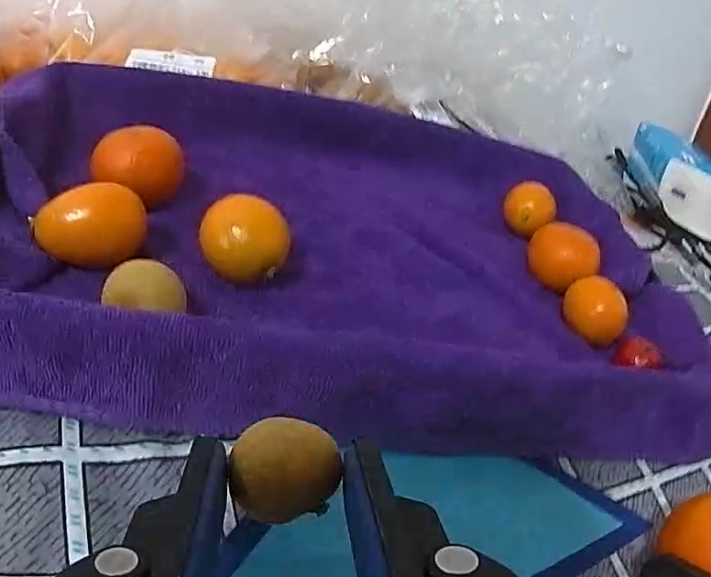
Question: Say the depth of the small brown-green fruit at pixel (284, 468). [cm] Round it. Digits only.
Answer: 11

Question: I need to know which is nearer the camera, the purple towel at pixel (366, 262) or point (229, 367).
Answer: point (229, 367)

Question: Between point (60, 552) and point (457, 432), what's closest to the camera?
Answer: point (60, 552)

Question: what depth is point (243, 181) at
[cm] Round it. Digits only.
Answer: 27

Question: Identify the one closer to the camera: point (669, 60) or point (422, 488).
Answer: point (422, 488)

Question: What's the spatial distance between the small brown-green fruit at pixel (284, 468) and point (457, 432)? [cm] Round it. Digits only.
Answer: 8

Question: What's the camera's distance to point (597, 5)? [cm] Round it. Digits only.
Answer: 48

